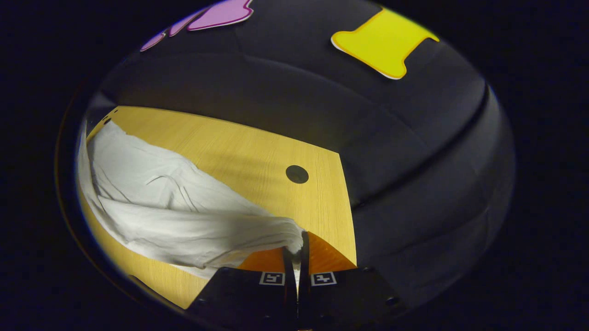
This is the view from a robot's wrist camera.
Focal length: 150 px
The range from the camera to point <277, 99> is 0.28 meters.
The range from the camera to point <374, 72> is 0.18 meters.
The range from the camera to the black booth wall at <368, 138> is 0.35 meters.
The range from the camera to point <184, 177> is 0.23 meters.
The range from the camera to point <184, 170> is 0.23 meters.
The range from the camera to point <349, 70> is 0.19 meters.
